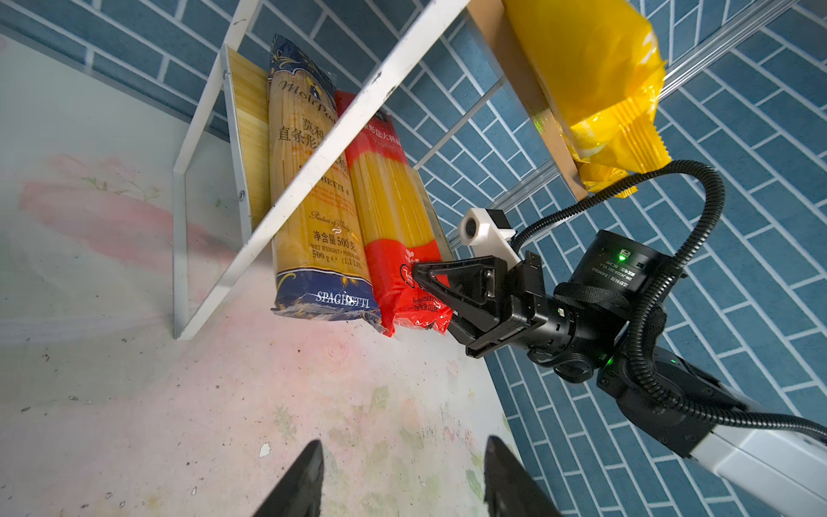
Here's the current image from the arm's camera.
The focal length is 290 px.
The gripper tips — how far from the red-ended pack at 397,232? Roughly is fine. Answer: ~20 cm
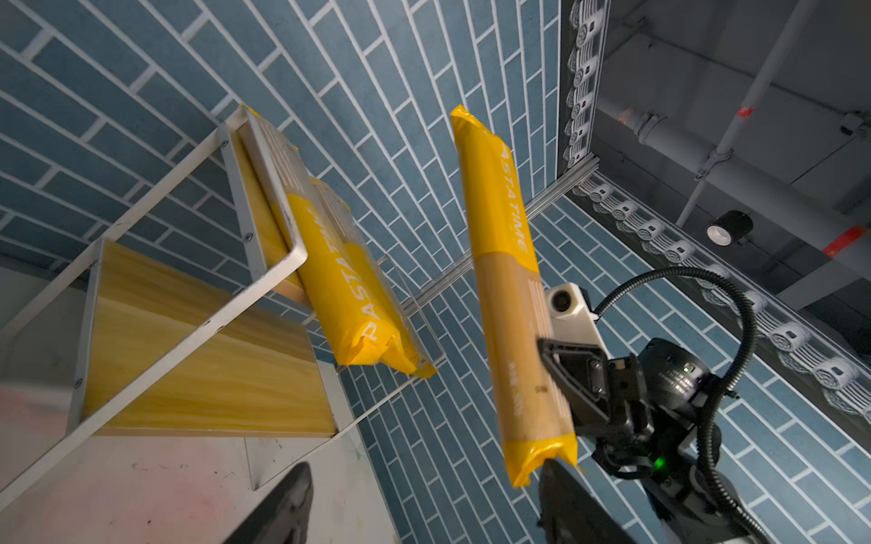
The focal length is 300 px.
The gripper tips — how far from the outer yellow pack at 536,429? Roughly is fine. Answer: ~13 cm
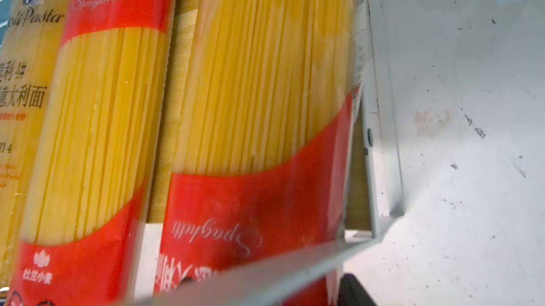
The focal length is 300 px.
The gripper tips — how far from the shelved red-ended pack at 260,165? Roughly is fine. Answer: ~4 cm
